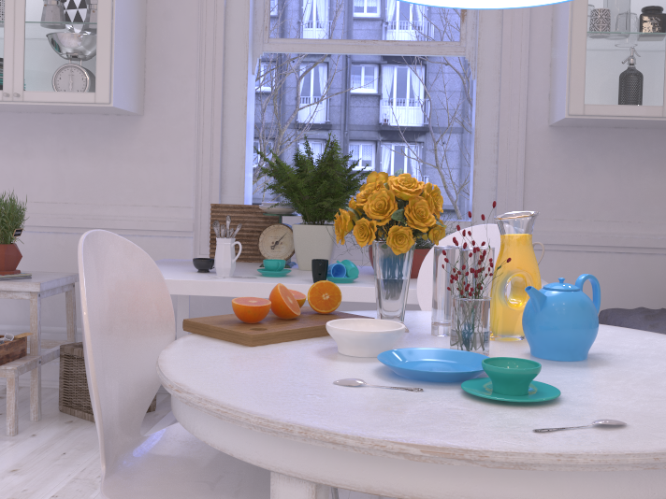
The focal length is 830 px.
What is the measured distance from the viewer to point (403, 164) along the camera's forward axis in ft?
22.8

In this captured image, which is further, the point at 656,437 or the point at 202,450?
the point at 202,450

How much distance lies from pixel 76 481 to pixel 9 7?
1916 millimetres

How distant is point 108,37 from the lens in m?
3.31

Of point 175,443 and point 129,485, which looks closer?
point 129,485

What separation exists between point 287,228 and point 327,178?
0.94 feet

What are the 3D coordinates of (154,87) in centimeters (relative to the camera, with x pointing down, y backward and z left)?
(-73, -371, 80)

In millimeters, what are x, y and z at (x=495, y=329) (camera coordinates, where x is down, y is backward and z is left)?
(163, -1693, -331)

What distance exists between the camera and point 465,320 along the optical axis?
4.98 ft

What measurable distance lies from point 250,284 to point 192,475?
127 cm

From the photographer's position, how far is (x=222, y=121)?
3719mm

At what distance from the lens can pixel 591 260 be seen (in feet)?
11.8

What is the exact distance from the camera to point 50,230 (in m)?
3.79

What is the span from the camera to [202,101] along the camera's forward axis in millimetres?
3687

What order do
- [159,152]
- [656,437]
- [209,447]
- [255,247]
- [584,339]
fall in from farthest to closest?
[159,152] → [255,247] → [209,447] → [584,339] → [656,437]

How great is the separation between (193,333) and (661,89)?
7.38ft

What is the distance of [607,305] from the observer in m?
3.59

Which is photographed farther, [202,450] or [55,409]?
[55,409]

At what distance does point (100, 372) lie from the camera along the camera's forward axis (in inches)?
58.5

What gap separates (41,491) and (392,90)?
5.03 metres

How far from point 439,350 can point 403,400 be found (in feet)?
0.94

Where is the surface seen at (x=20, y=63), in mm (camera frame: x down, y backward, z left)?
(-755, -3355, 1265)

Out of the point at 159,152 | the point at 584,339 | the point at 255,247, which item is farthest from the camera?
the point at 159,152
